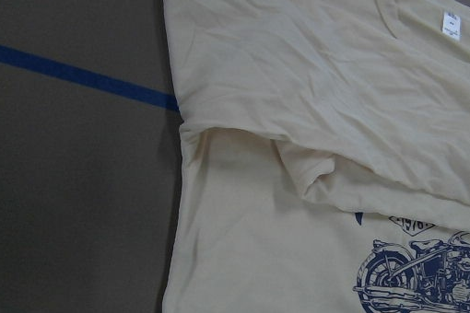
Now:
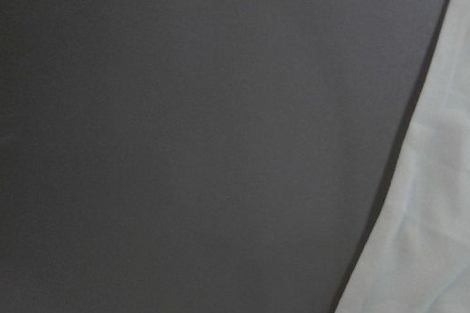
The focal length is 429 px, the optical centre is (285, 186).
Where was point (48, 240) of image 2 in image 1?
out of view
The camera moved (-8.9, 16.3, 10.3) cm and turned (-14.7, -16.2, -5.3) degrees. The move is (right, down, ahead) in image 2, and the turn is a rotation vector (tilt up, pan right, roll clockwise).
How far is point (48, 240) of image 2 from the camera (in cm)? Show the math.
In image 1: out of view, so can't triangulate
Depth by eye ~ 14.7 cm
